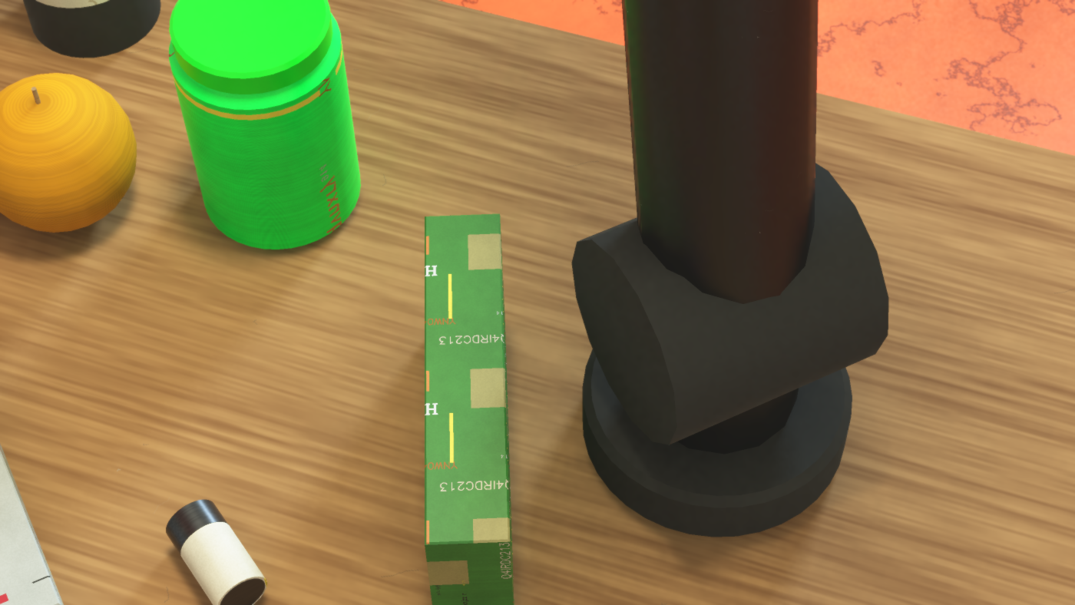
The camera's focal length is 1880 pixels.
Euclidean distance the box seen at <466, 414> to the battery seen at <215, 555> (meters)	0.137
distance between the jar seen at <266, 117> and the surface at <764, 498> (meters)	0.298
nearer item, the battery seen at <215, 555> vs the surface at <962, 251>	battery seen at <215, 555>
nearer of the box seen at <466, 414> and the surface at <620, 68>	box seen at <466, 414>
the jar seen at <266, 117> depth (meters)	0.907
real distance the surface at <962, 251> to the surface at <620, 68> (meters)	0.221
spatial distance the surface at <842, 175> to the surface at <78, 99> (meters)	0.406
